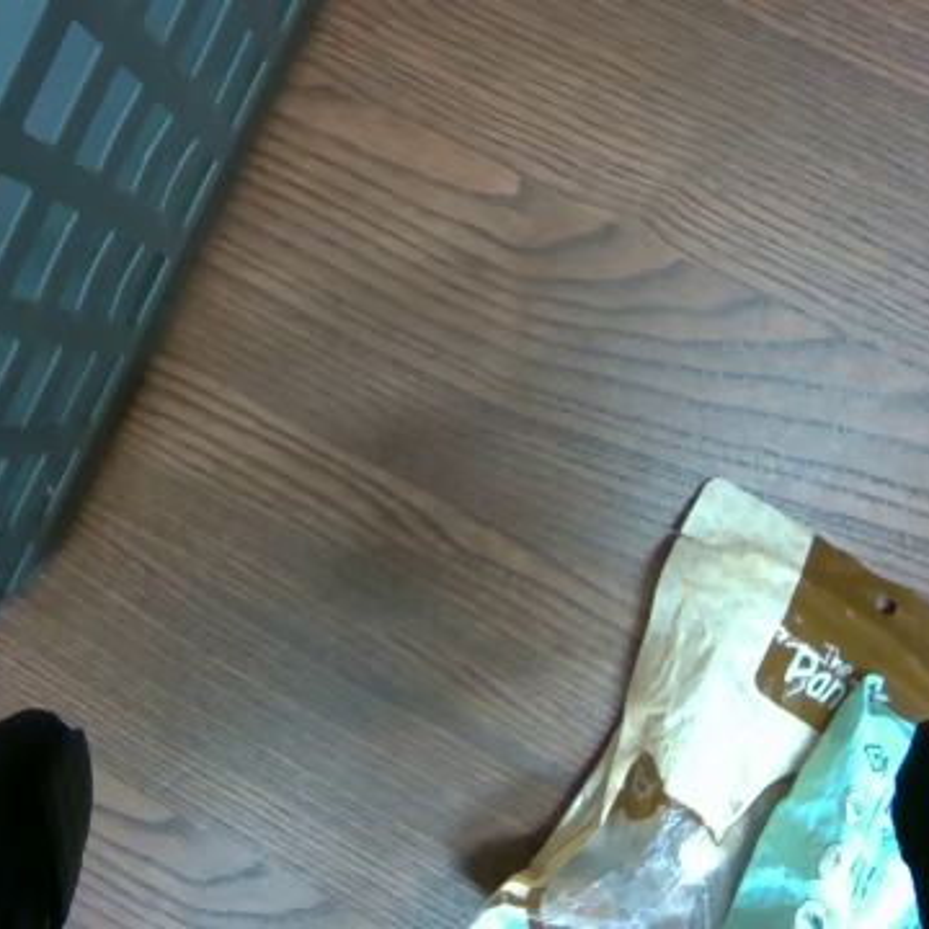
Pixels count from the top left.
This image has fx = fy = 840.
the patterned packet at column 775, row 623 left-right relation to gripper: Right
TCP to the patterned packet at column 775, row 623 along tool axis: 17 cm
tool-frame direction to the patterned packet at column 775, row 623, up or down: Down
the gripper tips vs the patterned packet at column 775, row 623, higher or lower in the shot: Lower
